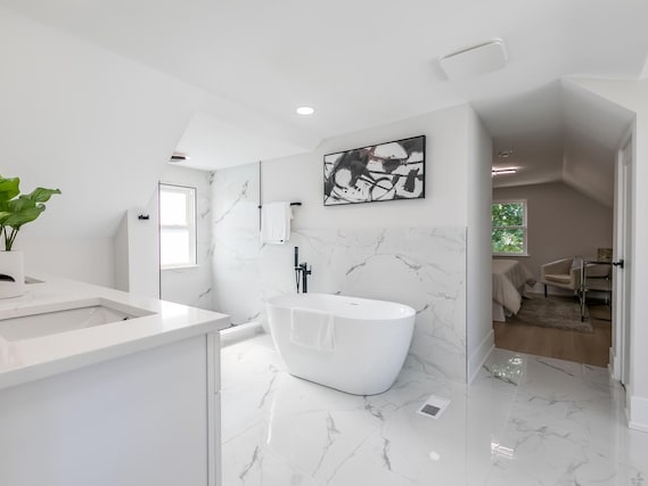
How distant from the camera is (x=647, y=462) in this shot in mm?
1745

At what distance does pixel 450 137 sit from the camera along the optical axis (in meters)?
2.70

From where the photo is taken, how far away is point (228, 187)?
4347 mm

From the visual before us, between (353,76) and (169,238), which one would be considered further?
(169,238)

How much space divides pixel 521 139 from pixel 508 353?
7.24ft

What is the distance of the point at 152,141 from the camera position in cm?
251

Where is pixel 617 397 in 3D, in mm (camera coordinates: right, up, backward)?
(2078, -1097, -2402)

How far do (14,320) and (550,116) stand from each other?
3717 mm

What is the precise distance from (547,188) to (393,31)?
603 centimetres

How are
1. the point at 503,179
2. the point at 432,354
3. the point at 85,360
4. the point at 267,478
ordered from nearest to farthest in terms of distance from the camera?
the point at 85,360
the point at 267,478
the point at 432,354
the point at 503,179

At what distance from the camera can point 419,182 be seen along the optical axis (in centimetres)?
281

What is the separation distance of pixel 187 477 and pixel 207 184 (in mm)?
4090

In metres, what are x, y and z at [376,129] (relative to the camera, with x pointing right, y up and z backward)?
(0.48, 1.05, -3.08)

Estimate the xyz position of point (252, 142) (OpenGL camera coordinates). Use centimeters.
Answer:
(-71, 98, -326)

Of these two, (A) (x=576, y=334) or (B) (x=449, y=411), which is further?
(A) (x=576, y=334)

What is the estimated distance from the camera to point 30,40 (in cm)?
165

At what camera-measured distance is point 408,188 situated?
287cm

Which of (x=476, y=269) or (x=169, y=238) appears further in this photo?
(x=169, y=238)

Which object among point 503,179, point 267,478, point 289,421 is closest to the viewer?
point 267,478

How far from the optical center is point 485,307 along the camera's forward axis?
326 centimetres

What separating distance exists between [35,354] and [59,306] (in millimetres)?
674

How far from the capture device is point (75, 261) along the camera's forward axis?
2.86m

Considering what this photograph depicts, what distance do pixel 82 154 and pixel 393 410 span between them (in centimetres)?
275
